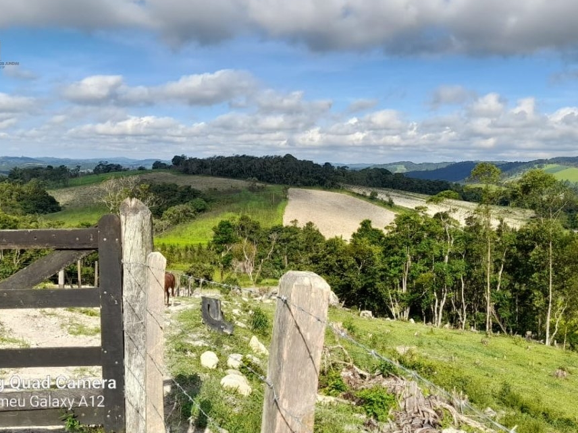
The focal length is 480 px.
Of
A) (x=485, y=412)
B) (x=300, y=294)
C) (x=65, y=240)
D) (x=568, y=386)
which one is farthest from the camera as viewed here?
(x=568, y=386)

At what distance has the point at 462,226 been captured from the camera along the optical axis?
49368mm

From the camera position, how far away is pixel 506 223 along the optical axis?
154ft

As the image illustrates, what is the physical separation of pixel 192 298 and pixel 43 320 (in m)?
10.4

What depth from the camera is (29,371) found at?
8804 millimetres

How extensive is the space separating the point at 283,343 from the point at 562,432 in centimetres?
1237

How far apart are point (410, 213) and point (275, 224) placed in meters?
34.5

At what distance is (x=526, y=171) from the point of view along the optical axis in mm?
40287

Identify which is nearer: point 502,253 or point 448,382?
point 448,382

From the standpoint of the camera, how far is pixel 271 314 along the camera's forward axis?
1919 cm

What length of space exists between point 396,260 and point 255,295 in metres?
23.3

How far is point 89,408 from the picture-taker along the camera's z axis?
4908 millimetres

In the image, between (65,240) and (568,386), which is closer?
(65,240)

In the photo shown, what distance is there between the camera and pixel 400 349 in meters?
18.4

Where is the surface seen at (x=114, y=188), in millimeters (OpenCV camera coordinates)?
(-26964, -4318, 74958)

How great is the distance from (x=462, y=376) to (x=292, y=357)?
46.8ft

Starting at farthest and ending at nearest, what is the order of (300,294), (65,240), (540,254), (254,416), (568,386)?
(540,254) → (568,386) → (254,416) → (65,240) → (300,294)

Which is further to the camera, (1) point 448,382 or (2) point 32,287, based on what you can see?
(1) point 448,382

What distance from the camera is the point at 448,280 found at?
43.0m

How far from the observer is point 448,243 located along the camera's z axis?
46339 mm

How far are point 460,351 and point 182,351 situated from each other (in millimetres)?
17130

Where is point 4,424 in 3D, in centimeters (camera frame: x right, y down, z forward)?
(-283, 208, 485)

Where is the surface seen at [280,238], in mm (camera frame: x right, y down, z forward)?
(-1157, 3101, 67487)
